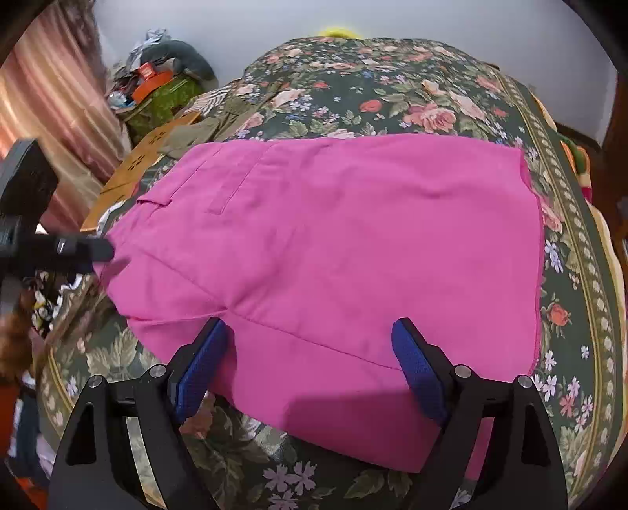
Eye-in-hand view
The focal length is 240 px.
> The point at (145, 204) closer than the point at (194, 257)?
No.
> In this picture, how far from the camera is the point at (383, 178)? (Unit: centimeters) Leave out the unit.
16.8
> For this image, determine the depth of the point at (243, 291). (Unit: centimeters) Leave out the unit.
12.3
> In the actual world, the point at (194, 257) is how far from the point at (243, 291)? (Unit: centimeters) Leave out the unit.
4.1
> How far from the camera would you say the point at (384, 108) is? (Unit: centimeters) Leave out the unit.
24.7
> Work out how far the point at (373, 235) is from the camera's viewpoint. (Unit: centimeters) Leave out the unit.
14.4
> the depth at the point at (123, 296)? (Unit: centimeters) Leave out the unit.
12.1
